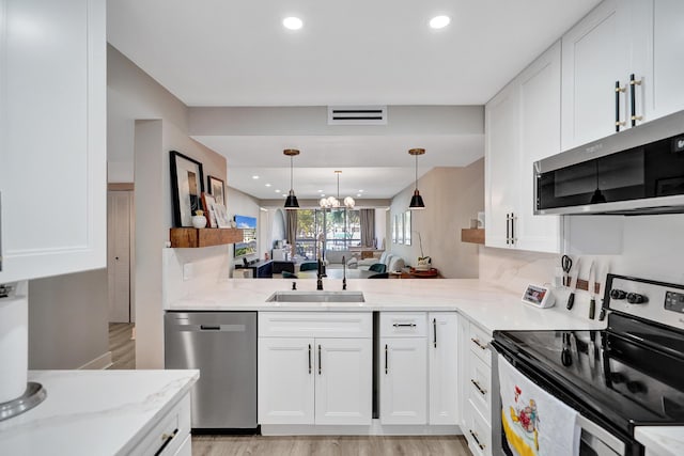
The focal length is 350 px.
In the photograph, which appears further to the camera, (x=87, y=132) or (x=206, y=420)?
(x=206, y=420)

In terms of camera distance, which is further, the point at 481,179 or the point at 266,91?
the point at 481,179

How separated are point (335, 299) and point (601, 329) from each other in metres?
1.78

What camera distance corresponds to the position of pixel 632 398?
1.06 meters

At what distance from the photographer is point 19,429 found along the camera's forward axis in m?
0.92

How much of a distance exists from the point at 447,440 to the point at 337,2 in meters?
2.71

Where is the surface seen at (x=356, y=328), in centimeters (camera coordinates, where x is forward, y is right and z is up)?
(238, 10, -69)

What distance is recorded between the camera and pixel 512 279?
111 inches

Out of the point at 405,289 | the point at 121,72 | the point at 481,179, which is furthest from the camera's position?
the point at 481,179

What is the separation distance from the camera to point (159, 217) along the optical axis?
2.33 m

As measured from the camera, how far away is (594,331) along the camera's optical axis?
169cm

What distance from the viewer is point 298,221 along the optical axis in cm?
1321

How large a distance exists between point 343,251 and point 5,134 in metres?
11.2

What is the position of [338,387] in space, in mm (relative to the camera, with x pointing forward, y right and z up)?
(2379, -26, -1088)

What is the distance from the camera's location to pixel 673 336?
138 centimetres

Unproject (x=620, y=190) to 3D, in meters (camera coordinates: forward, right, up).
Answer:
(1.20, 0.96, 0.13)

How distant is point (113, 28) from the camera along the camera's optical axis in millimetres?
1656

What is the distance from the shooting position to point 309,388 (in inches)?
93.6

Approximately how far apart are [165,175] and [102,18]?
4.14ft

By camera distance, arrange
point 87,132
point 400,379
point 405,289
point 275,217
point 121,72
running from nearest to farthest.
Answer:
point 87,132
point 121,72
point 400,379
point 405,289
point 275,217

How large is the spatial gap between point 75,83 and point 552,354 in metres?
1.97

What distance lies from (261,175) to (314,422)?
439cm
